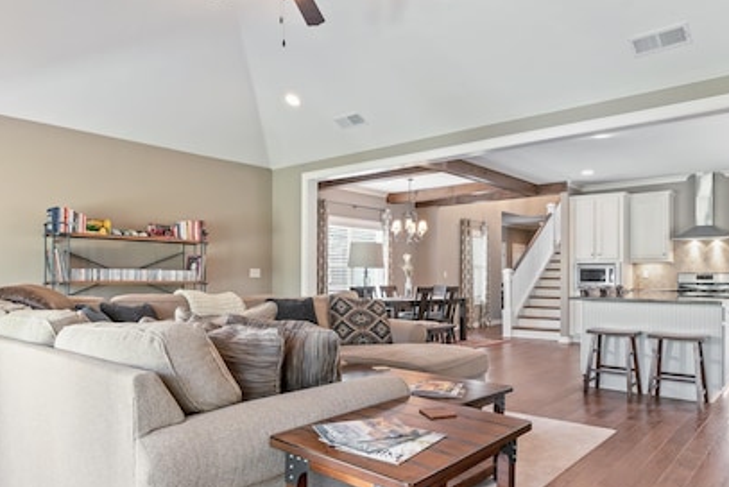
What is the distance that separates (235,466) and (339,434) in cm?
30

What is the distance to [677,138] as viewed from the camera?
20.1ft

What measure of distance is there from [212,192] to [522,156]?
409 centimetres

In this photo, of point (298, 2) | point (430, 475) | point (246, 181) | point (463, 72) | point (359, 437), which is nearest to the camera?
point (430, 475)

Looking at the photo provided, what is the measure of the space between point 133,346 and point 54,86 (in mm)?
4736

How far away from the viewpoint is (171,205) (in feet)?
21.7

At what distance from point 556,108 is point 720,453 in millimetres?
3161

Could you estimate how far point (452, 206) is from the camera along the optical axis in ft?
36.4

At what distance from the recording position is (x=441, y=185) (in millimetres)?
9565

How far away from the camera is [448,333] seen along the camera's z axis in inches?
302

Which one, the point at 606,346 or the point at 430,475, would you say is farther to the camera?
the point at 606,346

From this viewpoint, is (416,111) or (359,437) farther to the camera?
(416,111)

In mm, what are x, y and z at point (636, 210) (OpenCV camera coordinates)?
(4390, -517, 8358)

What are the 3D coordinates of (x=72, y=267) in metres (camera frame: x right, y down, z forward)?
(-3.13, 0.28, 5.87)

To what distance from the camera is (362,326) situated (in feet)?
15.7

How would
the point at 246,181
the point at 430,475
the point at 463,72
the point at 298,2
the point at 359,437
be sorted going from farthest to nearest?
the point at 246,181 → the point at 463,72 → the point at 298,2 → the point at 359,437 → the point at 430,475

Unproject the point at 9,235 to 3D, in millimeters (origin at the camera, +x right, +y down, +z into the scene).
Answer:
(-3473, -60, 5407)

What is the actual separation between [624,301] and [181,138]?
5313 mm

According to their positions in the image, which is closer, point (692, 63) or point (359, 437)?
point (359, 437)

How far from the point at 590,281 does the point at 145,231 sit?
22.2ft

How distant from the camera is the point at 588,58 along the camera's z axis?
432 centimetres

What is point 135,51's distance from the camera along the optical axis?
17.4 ft

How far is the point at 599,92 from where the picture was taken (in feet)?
15.1
